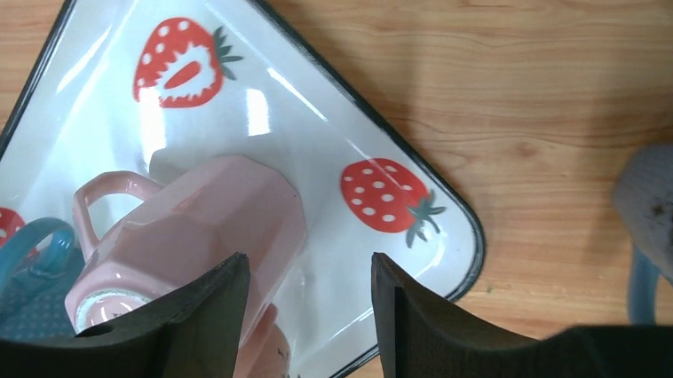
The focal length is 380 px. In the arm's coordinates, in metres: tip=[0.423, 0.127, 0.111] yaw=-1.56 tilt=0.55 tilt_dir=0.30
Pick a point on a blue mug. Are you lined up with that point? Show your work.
Blue mug: at (12, 310)
Going straight down, the gripper lands at: (339, 197)
Offset right in the image ~ -0.183 m
Offset up in the image ~ -0.059 m
Image right, in the arm's axes = (cos(yaw), sin(yaw)) = (cos(-1.56), sin(-1.56)) = (0.011, -1.000)
Image up, in the arm's axes = (-sin(yaw), cos(yaw)) = (1.000, 0.011)
Move = offset right * image right + offset up * image up = -0.183 * (0.011, -1.000) + (-0.059) * (1.000, 0.011) = (-0.061, 0.182) m
Target = tip + move = (0.423, 0.127) + (-0.061, 0.182) = (0.362, 0.309) m
Distance to move = sqrt((-0.061)**2 + 0.182**2) = 0.192 m
Lined up (within 0.02 m)? 0.192 >= 0.02, so no
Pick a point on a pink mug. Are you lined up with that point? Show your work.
Pink mug: at (226, 210)
Going straight down, the gripper lands at: (339, 197)
Offset right in the image ~ -0.041 m
Offset up in the image ~ 0.011 m, after correcting for the viewing angle (in raw pixels, the point is below the landing spot)
Image right, in the arm's axes = (cos(yaw), sin(yaw)) = (cos(-1.56), sin(-1.56)) = (0.011, -1.000)
Image up, in the arm's axes = (-sin(yaw), cos(yaw)) = (1.000, 0.011)
Move = offset right * image right + offset up * image up = -0.041 * (0.011, -1.000) + 0.011 * (1.000, 0.011) = (0.011, 0.041) m
Target = tip + move = (0.423, 0.127) + (0.011, 0.041) = (0.434, 0.168) m
Distance to move = sqrt(0.011**2 + 0.041**2) = 0.042 m
Lined up (within 0.02 m)? 0.042 >= 0.02, so no
